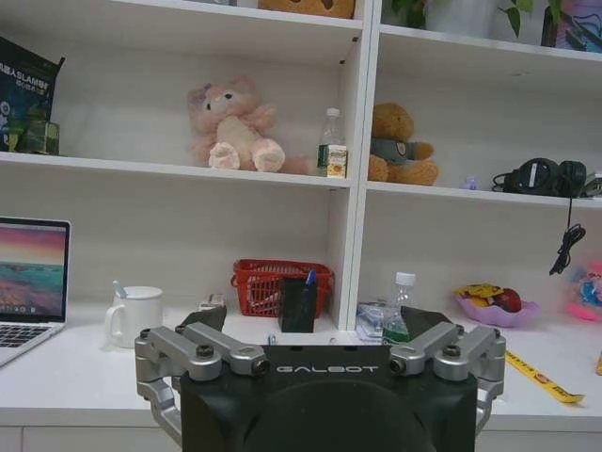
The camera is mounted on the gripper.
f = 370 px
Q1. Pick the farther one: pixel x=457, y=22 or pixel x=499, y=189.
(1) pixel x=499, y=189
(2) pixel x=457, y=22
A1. 1

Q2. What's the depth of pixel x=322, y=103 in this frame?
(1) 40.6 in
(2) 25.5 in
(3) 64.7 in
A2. 1

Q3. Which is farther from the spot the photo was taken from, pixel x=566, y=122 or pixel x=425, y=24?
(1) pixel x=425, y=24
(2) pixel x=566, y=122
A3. 2

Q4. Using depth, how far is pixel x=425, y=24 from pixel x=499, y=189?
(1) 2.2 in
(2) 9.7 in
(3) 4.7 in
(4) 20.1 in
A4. 4

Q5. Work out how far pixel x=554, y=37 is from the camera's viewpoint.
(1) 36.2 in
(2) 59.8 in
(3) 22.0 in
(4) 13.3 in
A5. 1

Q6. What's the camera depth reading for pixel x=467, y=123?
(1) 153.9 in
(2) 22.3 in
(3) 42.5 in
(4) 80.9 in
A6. 3

